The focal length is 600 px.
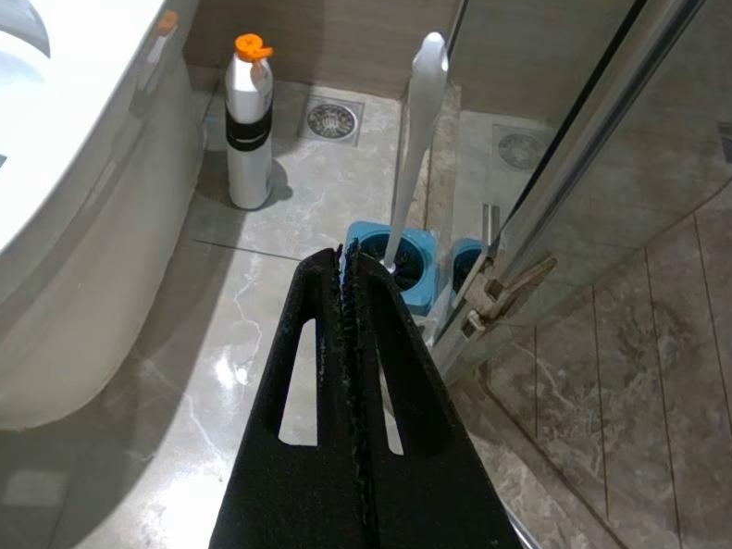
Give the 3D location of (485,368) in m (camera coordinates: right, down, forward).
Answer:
(0.147, 0.120, 0.781)

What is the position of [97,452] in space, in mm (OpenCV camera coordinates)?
(-324, 214, 669)

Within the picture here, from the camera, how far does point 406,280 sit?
67.6 cm

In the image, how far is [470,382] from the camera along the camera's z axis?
76.5 centimetres

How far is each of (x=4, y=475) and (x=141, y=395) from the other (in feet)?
0.60

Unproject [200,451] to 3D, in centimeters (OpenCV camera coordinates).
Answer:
(-20.1, 21.3, 69.0)

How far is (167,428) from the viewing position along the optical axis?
27.43 inches

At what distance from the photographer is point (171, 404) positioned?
712 mm

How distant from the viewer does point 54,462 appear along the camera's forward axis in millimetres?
657

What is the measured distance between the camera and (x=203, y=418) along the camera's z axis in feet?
2.33

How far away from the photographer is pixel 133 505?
0.65 meters

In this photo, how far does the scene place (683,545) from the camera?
2.310 feet

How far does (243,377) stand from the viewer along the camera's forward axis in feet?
2.45
